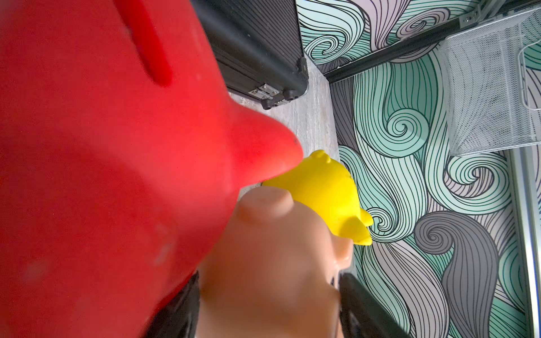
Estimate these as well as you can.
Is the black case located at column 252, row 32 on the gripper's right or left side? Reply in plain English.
The black case located at column 252, row 32 is positioned to the gripper's left.
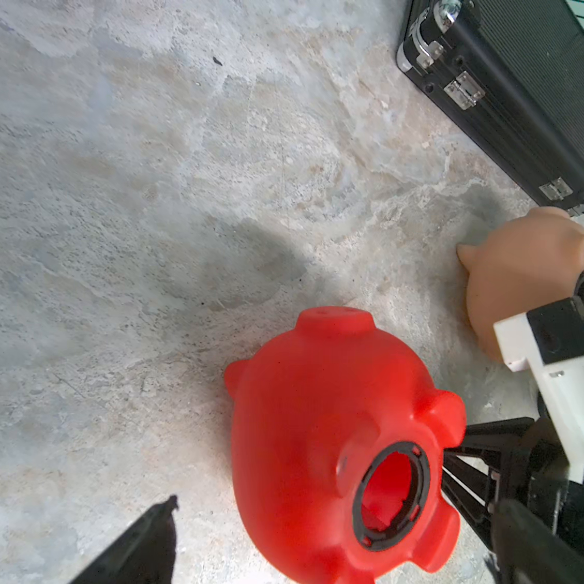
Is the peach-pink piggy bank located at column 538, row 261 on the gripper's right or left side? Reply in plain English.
The peach-pink piggy bank located at column 538, row 261 is positioned to the gripper's right.
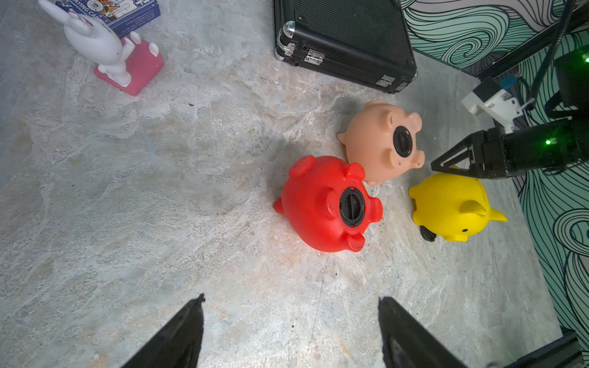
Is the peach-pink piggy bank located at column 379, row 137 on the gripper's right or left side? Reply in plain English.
The peach-pink piggy bank located at column 379, row 137 is positioned to the gripper's right.
